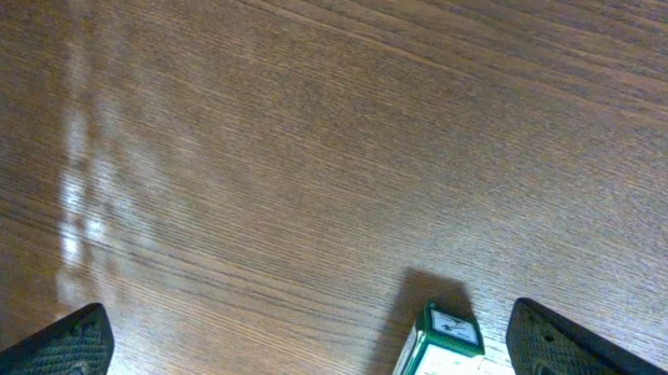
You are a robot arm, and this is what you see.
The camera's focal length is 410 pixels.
The camera sees the surface at [491, 123] at a depth of 190 millimeters.
The camera sees the small green carton seen at [439, 337] at a depth of 205 millimeters.
The camera sees the brown wooden table seen at [286, 117] at a depth of 201 millimeters.
The camera sees the surface at [57, 14] at a depth of 197 millimeters.
The camera sees the surface at [72, 272] at a depth of 251 millimeters.
